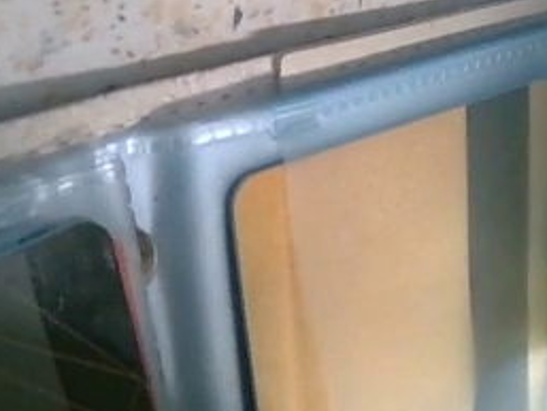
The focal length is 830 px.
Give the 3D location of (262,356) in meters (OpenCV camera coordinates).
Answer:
(-0.001, 0.017, 0.091)

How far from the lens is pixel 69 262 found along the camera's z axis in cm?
7.5

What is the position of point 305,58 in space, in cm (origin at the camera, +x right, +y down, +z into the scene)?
(0.3, -1.6, 9.0)

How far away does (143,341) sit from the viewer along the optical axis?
8.1 cm

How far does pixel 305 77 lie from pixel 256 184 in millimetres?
14

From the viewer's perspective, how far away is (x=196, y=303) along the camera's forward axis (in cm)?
8.4

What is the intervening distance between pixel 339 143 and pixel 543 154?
1.58 inches

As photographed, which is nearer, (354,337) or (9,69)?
(9,69)

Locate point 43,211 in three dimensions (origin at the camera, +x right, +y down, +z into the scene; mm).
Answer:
(-20, 1, 73)

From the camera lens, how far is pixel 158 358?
0.083 metres

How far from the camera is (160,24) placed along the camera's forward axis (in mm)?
79

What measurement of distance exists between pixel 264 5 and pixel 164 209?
2.4cm

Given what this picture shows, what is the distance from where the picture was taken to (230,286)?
0.284 feet

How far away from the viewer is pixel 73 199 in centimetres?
7.5

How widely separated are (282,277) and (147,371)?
0.019m

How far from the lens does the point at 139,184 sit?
79 mm

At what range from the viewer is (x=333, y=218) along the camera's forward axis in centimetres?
9.5

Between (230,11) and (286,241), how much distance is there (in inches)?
0.98

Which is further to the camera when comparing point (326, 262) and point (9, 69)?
point (326, 262)

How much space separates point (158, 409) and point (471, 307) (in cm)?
5.1
